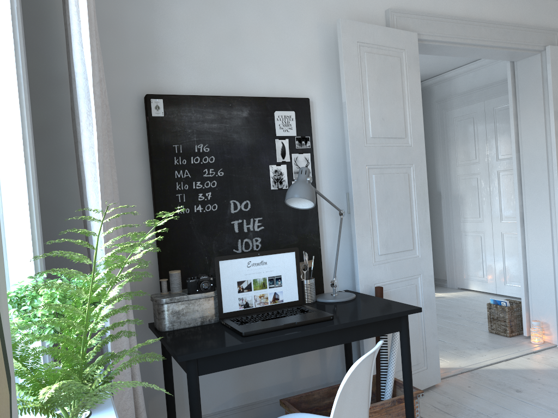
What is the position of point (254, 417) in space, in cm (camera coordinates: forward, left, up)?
(274, 14, -113)

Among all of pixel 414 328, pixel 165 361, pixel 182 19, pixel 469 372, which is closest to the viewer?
pixel 165 361

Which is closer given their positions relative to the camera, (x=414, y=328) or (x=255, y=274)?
(x=255, y=274)

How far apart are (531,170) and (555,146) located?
11.2 inches

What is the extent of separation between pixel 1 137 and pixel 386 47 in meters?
2.32

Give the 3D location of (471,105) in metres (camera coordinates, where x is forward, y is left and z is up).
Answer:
(5.90, -2.35, 1.37)

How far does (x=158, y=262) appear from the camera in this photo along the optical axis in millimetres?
2525

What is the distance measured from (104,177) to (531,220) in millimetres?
3522

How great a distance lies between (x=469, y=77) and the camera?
595 cm

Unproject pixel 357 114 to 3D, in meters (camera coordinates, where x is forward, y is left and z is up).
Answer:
(2.86, -0.46, 0.61)

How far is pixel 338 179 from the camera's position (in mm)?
2999

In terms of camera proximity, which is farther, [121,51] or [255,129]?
[255,129]

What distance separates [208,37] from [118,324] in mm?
2261

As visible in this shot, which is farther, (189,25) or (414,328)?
(414,328)

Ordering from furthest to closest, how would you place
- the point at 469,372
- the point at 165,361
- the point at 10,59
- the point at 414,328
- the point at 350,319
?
the point at 469,372 > the point at 414,328 > the point at 165,361 > the point at 350,319 > the point at 10,59

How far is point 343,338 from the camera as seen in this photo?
85.1 inches

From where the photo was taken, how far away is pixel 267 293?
238 cm

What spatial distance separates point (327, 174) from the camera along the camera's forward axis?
2.97 meters

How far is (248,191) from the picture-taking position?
2.69 m

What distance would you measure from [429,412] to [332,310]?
1.06 meters

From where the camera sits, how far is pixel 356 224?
9.33 feet

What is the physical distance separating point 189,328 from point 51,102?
1.28 metres

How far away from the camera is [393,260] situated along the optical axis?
3.01m
